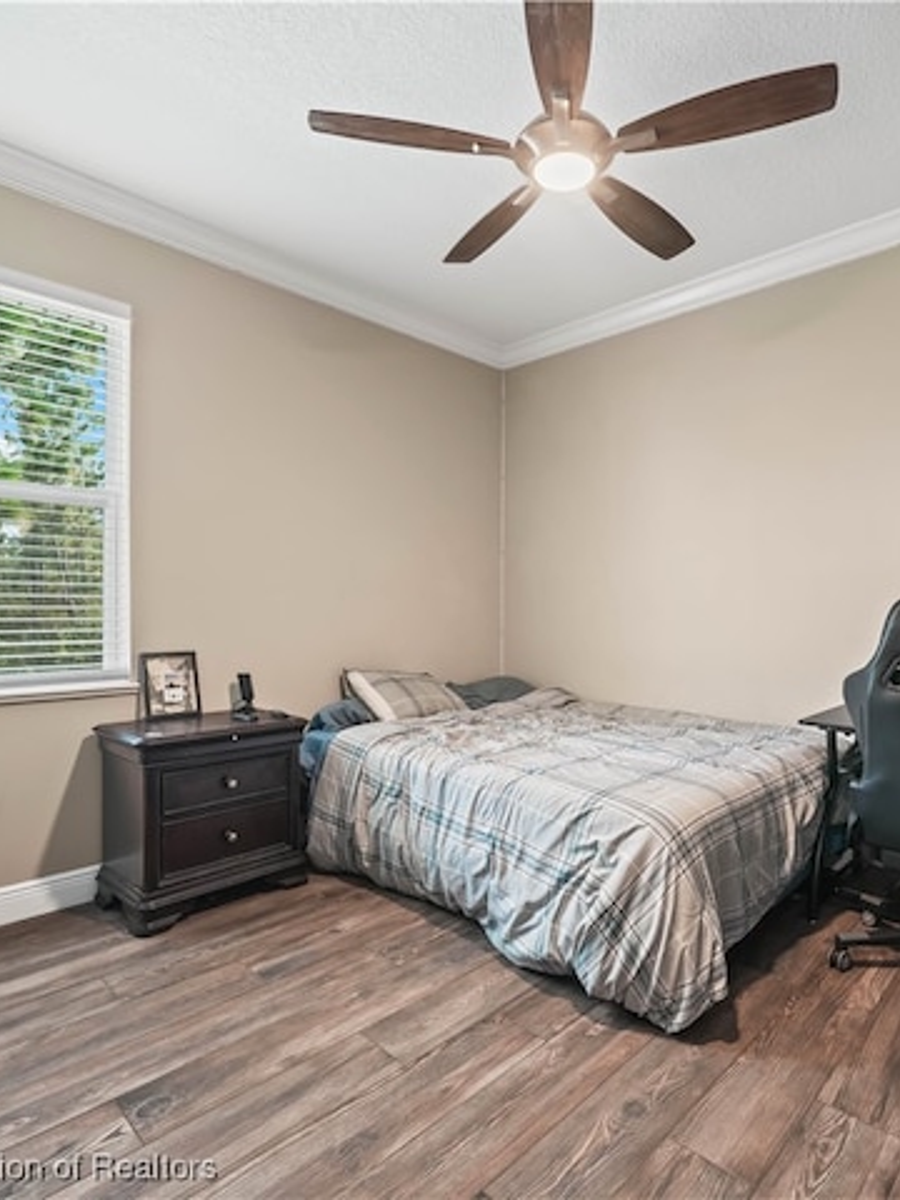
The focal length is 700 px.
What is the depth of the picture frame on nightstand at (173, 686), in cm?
298.6
